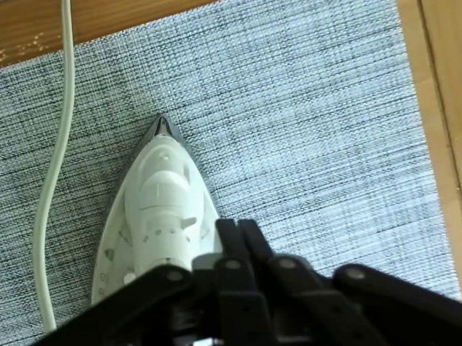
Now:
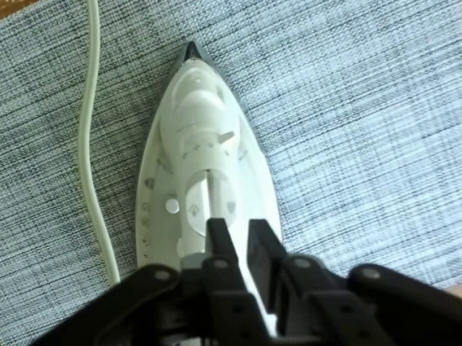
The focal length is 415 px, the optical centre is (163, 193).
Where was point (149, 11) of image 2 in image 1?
[126, 86]
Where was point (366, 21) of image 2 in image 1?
[331, 119]
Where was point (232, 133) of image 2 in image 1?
[195, 219]
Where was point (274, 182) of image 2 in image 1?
hidden
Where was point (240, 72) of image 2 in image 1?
[210, 153]
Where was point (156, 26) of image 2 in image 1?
[132, 100]
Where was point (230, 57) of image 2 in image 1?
[202, 137]
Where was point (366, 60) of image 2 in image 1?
[329, 155]
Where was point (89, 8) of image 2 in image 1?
[66, 76]
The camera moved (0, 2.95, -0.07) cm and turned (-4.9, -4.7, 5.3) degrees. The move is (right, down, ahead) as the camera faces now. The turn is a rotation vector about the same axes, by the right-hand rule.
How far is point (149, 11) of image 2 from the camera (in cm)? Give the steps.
Match in image 1: (126, 86)
Lens distortion: small
Without the rotation = (126, 86) rotated by (4.9, 4.7, -5.3) degrees = (148, 50)
Shift in y = 50 − 11 = 39 px
Pixels from centre = 50 − 193 = -143 px
Depth = (focal length × move down − pixels from centre × move ahead) ÷ shift = (415 × 2.95 − (-143) × (-0.07)) ÷ 39 = (1224.25 − 10.01) ÷ 39 = 1214.24 ÷ 39 = 31.1 cm
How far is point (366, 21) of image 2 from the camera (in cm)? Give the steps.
Match in image 1: (331, 119)
Lens distortion: small
Without the rotation = (331, 119) rotated by (4.9, 4.7, -5.3) degrees = (366, 60)
Shift in y = 60 − 21 = 39 px
Pixels from centre = 60 − 193 = -133 px
Depth = (focal length × move down − pixels from centre × move ahead) ÷ shift = (415 × 2.95 − (-133) × (-0.07)) ÷ 39 = (1224.25 − 9.31) ÷ 39 = 1214.94 ÷ 39 = 31.2 cm
